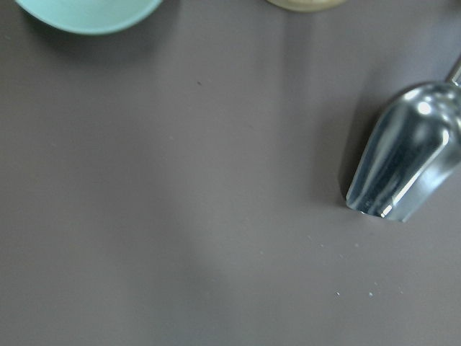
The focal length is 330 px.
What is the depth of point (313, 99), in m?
0.32
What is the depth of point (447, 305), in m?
0.40
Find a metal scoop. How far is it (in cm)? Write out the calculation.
Pixel: (412, 153)
Opposite edges: (387, 218), (442, 82)
Apparent span = sqrt((442 - 387)^2 + (218 - 82)^2) = 147 px
Physical span ≈ 13.9 cm
Distance from the camera = focal length * physical span / apparent span = 330 * 13.9 / 147 = 31.2 cm
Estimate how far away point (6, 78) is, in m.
0.30
